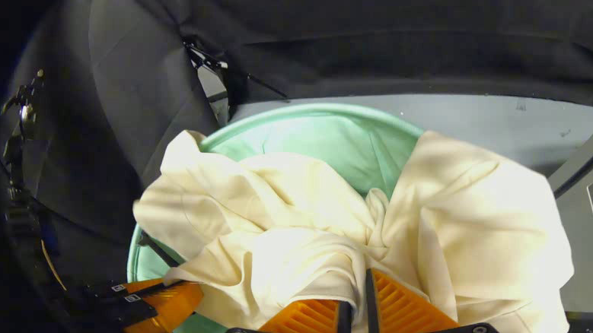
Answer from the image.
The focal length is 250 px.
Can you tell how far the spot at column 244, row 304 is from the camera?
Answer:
17.8 centimeters
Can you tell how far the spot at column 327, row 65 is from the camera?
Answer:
83.1 centimeters
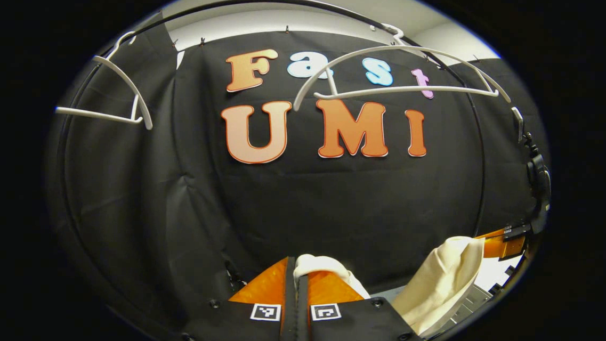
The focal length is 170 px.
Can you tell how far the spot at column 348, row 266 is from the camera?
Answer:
82.0 centimeters
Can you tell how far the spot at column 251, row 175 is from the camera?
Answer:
71.8 centimeters
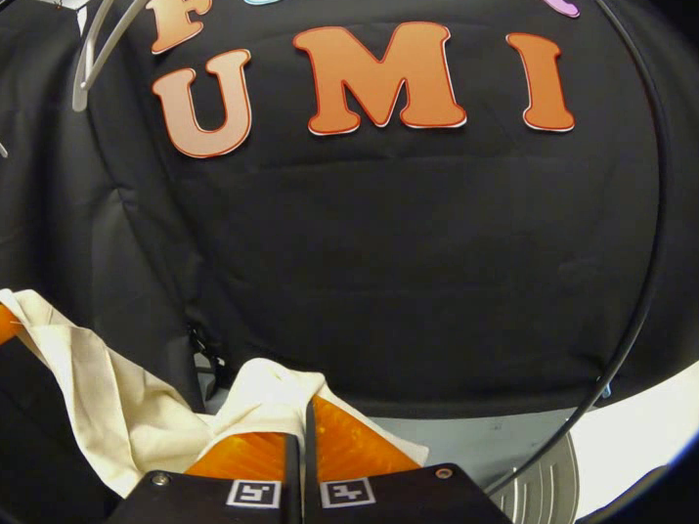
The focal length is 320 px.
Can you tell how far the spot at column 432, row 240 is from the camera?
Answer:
81.8 centimeters
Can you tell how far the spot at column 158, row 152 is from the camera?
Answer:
82.5 centimeters
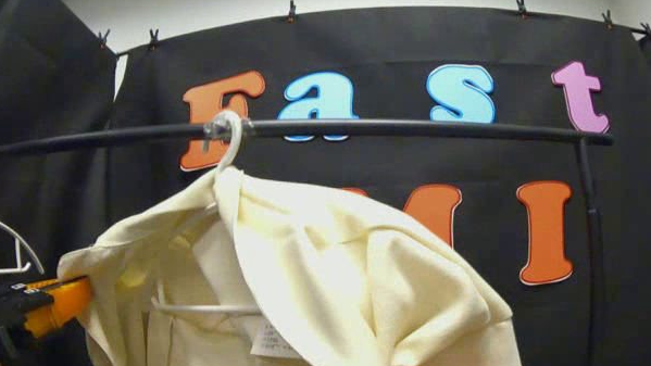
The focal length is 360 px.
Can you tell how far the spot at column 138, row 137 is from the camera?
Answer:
33.0 centimeters
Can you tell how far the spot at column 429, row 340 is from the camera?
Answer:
13.0 centimeters
